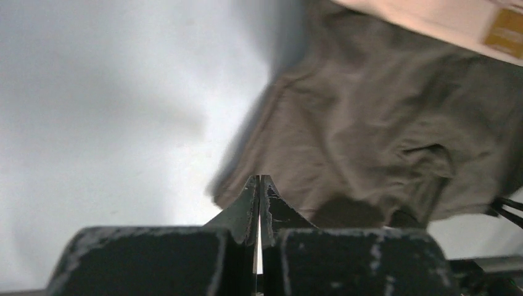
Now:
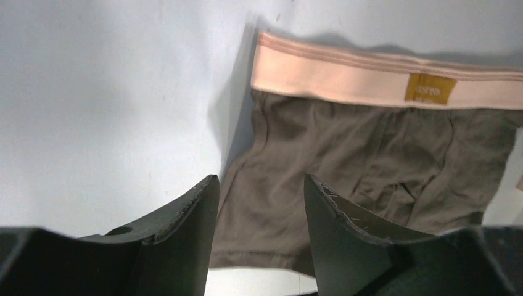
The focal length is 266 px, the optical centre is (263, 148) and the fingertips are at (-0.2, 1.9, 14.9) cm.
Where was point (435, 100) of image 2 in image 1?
[512, 50]
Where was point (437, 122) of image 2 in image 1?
[507, 82]
